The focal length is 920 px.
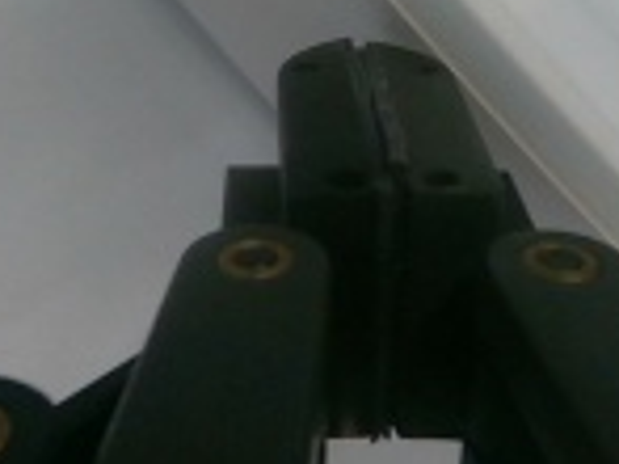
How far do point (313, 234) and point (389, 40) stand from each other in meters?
0.030

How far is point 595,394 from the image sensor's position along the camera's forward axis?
2.53 inches

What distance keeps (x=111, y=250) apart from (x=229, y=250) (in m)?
0.060

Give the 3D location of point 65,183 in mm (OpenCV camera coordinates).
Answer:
(-36, -7, 134)

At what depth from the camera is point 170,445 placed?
0.060 m

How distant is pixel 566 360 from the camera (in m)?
0.068

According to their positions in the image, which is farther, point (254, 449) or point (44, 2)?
point (44, 2)

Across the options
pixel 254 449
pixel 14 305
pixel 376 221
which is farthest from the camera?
pixel 14 305

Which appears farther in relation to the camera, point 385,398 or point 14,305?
point 14,305

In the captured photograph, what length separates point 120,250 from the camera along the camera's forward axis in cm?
13.6

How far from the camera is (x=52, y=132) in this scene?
0.134m

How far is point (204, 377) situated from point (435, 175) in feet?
0.103

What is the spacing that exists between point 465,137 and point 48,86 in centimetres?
7.2

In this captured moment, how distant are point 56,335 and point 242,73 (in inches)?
1.96

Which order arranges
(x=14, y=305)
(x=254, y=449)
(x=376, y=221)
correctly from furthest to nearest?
(x=14, y=305) → (x=376, y=221) → (x=254, y=449)

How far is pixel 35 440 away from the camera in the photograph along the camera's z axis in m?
0.062

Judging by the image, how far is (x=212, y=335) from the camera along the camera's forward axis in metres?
0.070

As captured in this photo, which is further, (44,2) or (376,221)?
(44,2)

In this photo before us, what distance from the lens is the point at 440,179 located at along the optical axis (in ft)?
0.280

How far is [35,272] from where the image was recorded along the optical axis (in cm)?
13.1

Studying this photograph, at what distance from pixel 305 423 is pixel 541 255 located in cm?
2.9

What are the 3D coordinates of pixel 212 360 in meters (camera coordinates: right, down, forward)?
(-0.007, 0.009, 0.067)

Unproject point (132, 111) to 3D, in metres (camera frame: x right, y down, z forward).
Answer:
(-0.027, -0.019, 0.139)
